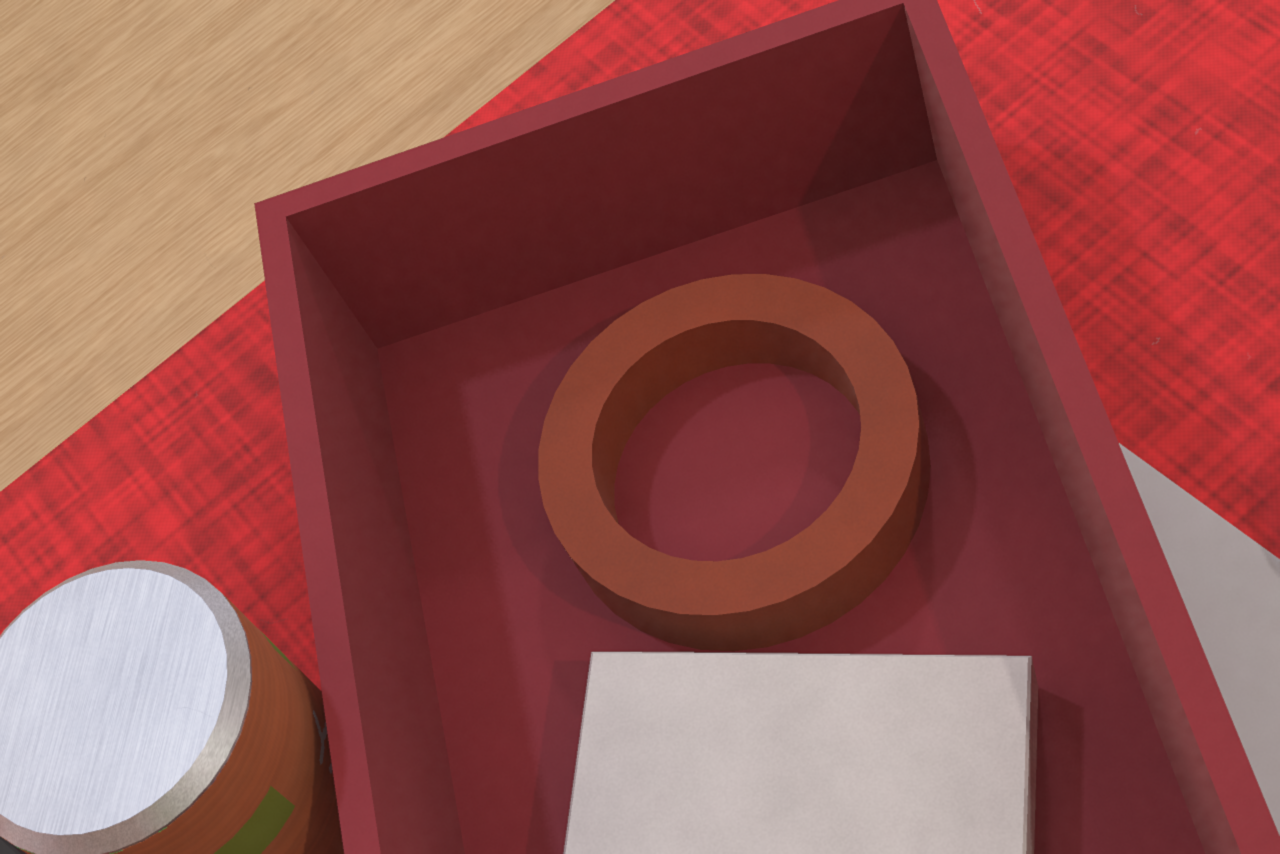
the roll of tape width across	10.5cm
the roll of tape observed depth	58.4cm
